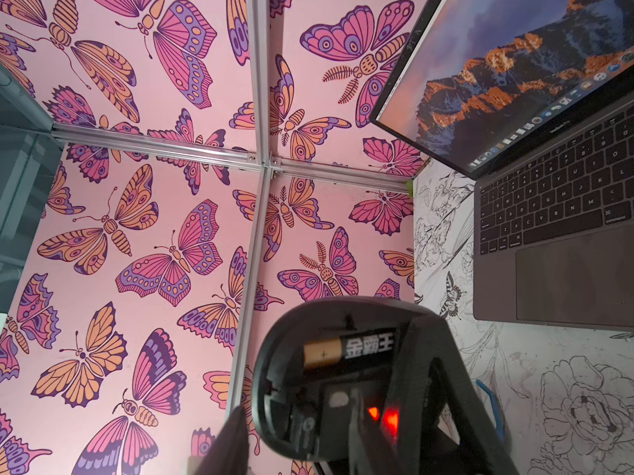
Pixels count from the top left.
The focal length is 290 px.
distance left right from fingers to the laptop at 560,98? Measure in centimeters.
right: 28.1 cm
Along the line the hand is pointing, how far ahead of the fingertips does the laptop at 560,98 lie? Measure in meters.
0.291 m
